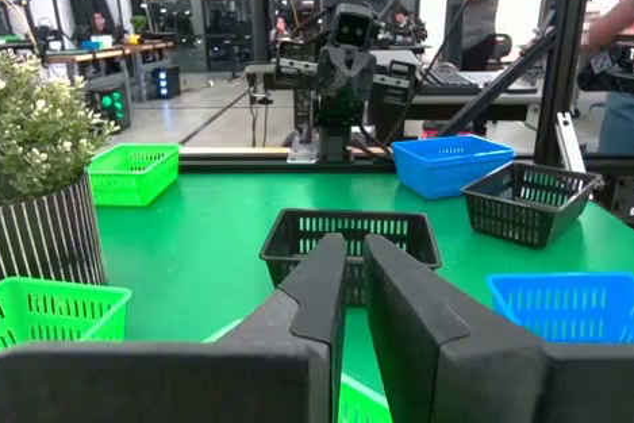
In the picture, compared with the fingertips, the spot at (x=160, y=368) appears lower.
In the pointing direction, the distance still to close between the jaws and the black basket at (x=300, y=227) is 33 centimetres.
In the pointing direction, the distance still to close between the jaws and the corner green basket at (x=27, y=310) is 19 centimetres.
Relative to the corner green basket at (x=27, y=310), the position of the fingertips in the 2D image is higher.
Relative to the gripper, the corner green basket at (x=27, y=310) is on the left.
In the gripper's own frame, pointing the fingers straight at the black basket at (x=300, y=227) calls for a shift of 2 centimetres left and 15 centimetres down.
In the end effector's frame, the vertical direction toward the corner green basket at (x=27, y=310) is down.
